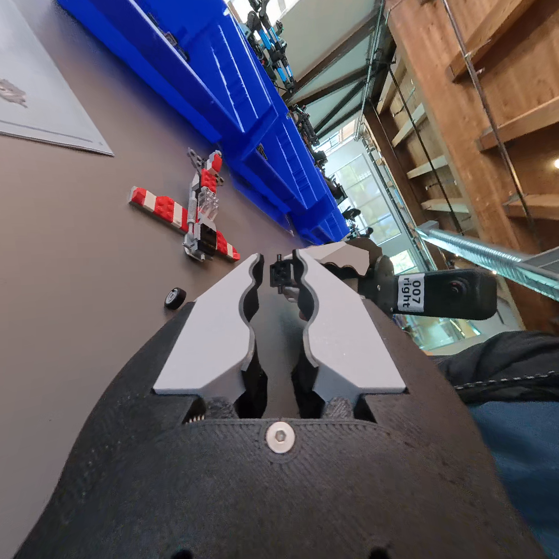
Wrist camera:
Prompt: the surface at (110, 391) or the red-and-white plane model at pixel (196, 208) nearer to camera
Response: the surface at (110, 391)

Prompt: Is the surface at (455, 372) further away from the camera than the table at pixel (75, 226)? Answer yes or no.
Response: yes

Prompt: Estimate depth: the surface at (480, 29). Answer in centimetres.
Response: 281.8 cm

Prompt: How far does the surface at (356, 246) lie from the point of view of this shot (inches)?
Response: 8.2 in

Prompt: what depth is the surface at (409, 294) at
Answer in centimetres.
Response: 24.7 cm

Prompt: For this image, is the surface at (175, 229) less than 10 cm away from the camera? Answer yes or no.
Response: no

